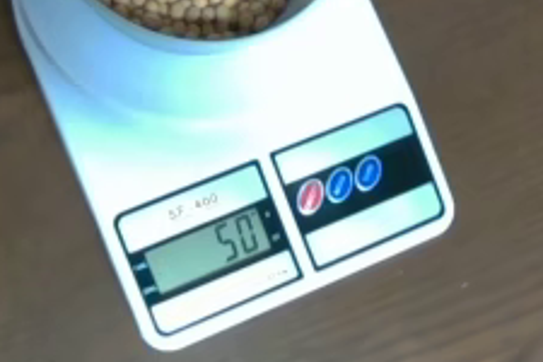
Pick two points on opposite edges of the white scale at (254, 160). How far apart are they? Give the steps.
Physical size ≈ 15.0 cm
Opposite edges: (62, 142), (374, 17)
Size in pixels = sqrt((374 - 62)^2 + (142 - 17)^2) = 336 px
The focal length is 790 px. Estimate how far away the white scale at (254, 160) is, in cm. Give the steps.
Depth = focal length * physical size / size in pixels = 790 * 15.0 / 336 = 35.3 cm
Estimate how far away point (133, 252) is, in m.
0.33
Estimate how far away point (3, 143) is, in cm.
34.6
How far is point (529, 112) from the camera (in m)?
0.39
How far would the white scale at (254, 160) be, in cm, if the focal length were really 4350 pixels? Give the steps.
Depth = focal length * physical size / size in pixels = 4350 * 15.0 / 336 = 194.2 cm
